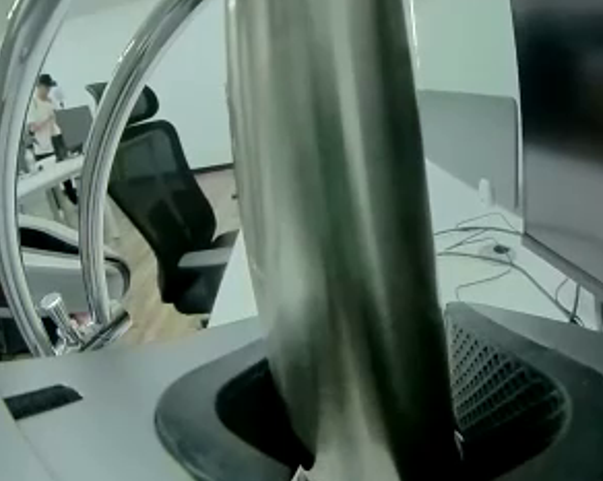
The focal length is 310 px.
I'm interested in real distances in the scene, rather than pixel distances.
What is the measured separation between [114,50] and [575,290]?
215.19 inches

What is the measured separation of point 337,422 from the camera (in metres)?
0.08

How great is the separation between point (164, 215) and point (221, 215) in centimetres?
209.1

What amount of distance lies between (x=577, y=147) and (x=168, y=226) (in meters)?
1.23

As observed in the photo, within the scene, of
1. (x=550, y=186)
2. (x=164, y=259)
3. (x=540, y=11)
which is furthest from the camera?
(x=164, y=259)

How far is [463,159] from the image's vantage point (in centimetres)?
70.3

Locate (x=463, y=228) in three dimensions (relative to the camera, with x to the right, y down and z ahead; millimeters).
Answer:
(316, -12, 569)

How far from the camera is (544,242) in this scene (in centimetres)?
27.9

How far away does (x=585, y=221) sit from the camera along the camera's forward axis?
0.20 meters

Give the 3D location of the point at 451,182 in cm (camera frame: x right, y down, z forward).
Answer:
(40.8, -14.6, 78.3)

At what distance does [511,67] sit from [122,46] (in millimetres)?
5048

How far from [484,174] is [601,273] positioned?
48.4 cm

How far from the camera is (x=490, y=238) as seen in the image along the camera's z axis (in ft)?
1.70

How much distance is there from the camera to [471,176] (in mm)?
689

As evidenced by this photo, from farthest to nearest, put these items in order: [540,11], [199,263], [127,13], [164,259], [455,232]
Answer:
[127,13] > [164,259] > [199,263] > [455,232] > [540,11]

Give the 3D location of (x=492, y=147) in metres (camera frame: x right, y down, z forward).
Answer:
(0.395, -0.180, 0.547)

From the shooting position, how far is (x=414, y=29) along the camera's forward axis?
1462 millimetres

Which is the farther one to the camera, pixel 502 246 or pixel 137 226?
pixel 137 226

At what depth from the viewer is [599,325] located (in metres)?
0.27

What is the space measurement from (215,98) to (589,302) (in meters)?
4.62

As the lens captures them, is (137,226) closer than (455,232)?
No

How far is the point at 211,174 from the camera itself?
4643 mm
